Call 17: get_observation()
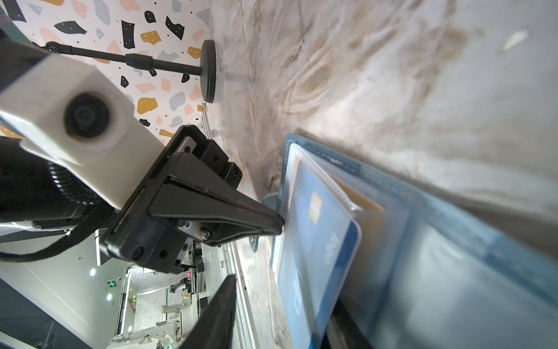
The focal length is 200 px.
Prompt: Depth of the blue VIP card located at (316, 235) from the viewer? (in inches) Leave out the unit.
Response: 3.3

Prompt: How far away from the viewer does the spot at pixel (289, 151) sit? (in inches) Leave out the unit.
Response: 4.8

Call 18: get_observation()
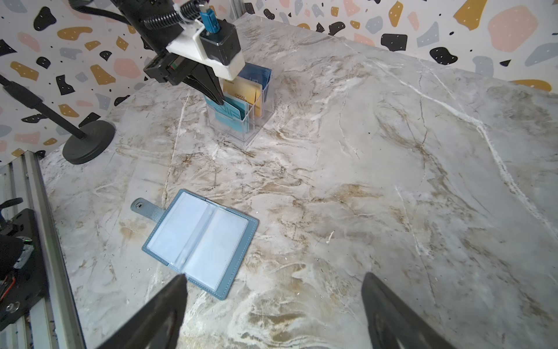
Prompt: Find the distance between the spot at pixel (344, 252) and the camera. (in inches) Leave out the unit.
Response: 9.8

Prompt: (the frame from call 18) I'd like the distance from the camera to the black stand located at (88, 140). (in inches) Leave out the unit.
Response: 17.4

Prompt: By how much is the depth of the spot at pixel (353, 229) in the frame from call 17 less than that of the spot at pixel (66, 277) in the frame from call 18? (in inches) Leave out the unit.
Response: 9.7

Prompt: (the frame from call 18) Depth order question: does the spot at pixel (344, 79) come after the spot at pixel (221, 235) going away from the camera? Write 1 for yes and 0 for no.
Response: 1

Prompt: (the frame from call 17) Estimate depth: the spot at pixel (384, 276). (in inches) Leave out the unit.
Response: 2.7

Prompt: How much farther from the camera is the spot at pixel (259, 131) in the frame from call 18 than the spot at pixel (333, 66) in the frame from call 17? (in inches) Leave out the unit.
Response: 11.3

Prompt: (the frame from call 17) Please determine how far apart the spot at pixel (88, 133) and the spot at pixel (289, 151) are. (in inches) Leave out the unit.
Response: 3.9

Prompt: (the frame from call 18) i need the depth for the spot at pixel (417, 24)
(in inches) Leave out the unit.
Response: 15.2

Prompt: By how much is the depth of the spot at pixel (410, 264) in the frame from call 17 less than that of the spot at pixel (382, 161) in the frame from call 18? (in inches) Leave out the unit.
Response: 9.5

